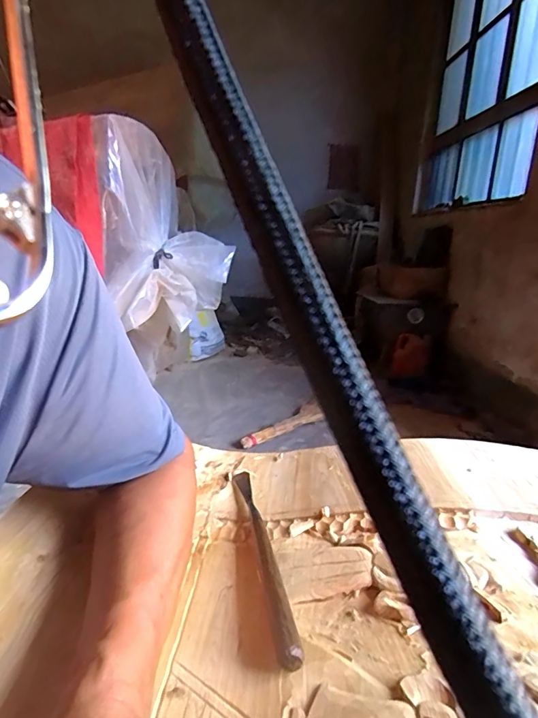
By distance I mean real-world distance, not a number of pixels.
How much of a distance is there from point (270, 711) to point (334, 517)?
7.07 inches

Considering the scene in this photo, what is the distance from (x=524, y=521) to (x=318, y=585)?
0.646 feet

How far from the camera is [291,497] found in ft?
1.534

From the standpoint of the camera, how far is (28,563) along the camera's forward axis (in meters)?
0.345

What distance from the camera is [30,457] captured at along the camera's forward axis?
0.980 feet

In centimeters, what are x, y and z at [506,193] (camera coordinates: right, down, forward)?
(128.8, -90.0, 236.5)

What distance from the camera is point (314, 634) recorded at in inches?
11.92

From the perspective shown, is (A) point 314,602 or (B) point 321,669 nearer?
(B) point 321,669

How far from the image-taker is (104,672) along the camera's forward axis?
0.683ft

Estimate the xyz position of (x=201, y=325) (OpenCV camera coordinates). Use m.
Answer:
(-0.444, -0.221, 2.855)

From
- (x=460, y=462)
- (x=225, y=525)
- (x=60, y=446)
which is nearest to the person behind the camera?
(x=60, y=446)

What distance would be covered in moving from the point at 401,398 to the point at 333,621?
7.028 ft

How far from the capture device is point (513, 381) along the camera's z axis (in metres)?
2.088

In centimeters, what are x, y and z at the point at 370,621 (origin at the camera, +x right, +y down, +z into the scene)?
(7.1, 18.4, 30.5)

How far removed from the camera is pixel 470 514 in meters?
0.391

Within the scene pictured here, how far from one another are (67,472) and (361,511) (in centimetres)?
26.1

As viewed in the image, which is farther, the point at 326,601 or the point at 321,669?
the point at 326,601

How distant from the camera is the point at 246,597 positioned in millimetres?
343

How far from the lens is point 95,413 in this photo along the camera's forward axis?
30.2 centimetres

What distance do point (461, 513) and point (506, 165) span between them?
2599mm

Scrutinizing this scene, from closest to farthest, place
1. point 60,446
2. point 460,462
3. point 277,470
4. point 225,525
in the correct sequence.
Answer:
point 60,446 → point 225,525 → point 460,462 → point 277,470

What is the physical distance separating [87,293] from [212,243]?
1.610 m

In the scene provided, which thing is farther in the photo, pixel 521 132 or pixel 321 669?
pixel 521 132
